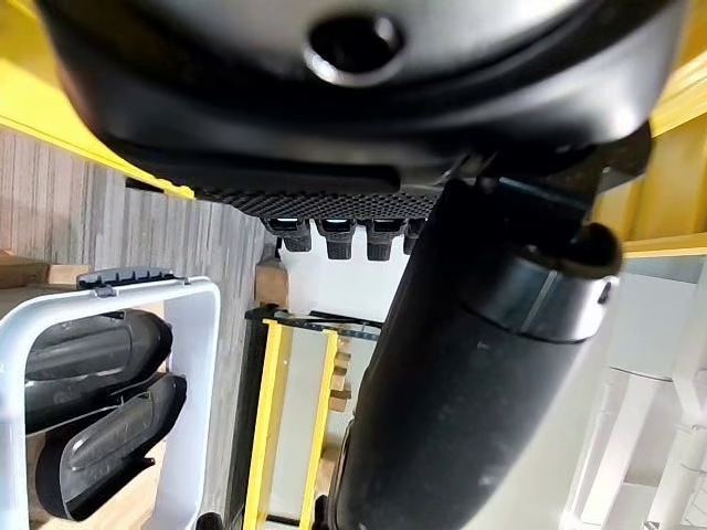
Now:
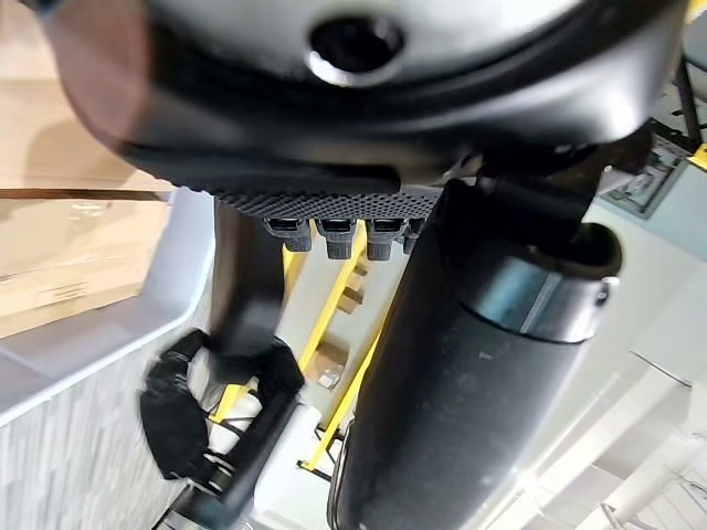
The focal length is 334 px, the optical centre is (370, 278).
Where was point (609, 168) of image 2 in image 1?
on the gripper
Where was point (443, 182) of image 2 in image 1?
on the gripper
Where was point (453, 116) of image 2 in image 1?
on the gripper
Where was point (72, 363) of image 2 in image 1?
out of view
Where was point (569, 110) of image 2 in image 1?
on the gripper
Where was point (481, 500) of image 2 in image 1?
on the gripper
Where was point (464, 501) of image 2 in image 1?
on the gripper
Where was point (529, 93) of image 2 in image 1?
on the gripper
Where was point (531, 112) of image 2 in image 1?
on the gripper
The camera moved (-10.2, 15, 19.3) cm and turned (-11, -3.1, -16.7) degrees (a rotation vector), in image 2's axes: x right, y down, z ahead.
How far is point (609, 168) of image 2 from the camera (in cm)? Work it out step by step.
Match in image 1: it moves with the camera, so can't triangulate
Depth ~ 5.4 cm
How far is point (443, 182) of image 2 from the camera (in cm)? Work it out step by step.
Match in image 1: it moves with the camera, so can't triangulate
Depth ~ 6.2 cm
